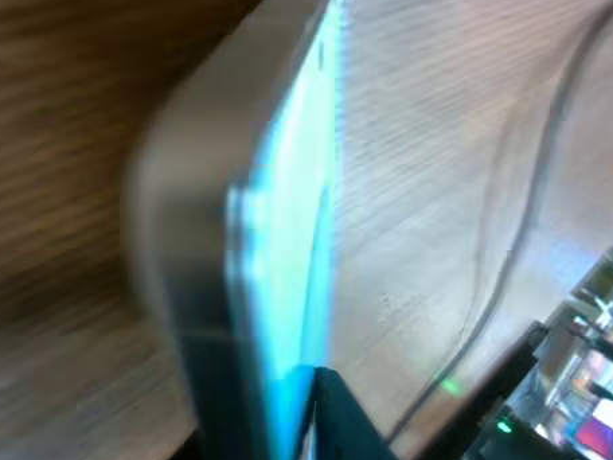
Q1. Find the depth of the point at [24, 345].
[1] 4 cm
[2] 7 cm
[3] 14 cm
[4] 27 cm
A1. [2] 7 cm

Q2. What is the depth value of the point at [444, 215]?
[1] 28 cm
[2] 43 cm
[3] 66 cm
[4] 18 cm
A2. [4] 18 cm

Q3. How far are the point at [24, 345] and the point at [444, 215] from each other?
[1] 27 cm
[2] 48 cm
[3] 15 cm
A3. [3] 15 cm

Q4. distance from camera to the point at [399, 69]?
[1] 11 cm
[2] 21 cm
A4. [1] 11 cm

